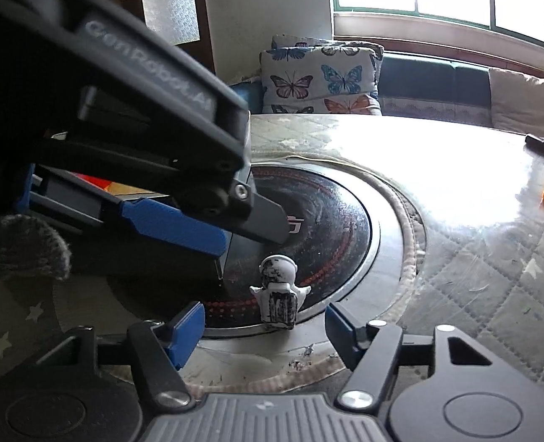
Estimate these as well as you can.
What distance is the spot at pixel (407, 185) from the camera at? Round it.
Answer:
0.30 meters
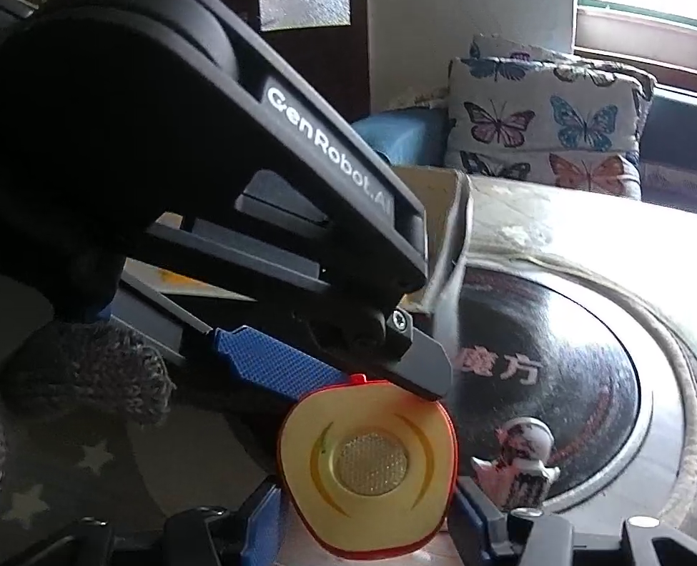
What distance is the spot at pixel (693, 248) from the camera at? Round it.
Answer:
0.42 meters
